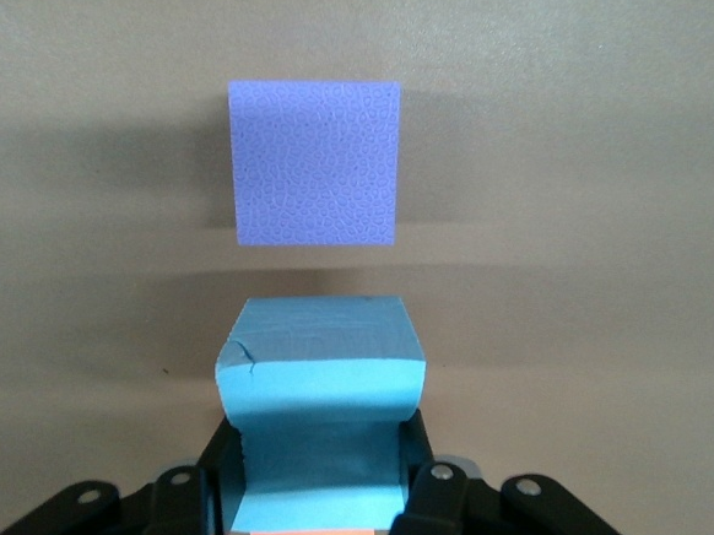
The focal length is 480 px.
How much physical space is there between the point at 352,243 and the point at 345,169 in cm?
2.7

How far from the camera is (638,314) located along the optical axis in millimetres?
263

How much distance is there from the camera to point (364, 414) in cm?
14.1

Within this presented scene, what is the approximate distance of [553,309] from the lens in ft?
0.849

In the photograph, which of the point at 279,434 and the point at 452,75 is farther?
the point at 452,75

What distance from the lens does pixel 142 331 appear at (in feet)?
0.828

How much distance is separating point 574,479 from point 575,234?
165 millimetres

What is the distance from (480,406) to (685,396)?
0.125m

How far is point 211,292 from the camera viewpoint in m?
0.246

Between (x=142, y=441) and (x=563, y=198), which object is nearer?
(x=563, y=198)

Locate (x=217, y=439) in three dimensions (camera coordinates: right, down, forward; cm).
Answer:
(-4.0, 5.0, 13.7)

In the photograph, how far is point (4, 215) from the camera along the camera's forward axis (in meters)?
0.226

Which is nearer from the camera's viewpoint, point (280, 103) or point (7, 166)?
point (280, 103)

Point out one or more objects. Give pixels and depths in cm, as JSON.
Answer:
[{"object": "blue block", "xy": [322, 376], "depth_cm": 13.5}, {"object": "purple block", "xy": [313, 165], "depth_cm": 16.4}]

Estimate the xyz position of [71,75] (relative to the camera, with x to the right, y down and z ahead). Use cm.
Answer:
(-12.6, -8.5, 20.6)

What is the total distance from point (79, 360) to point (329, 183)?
0.186 meters

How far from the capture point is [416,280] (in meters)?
0.249

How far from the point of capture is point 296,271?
244mm
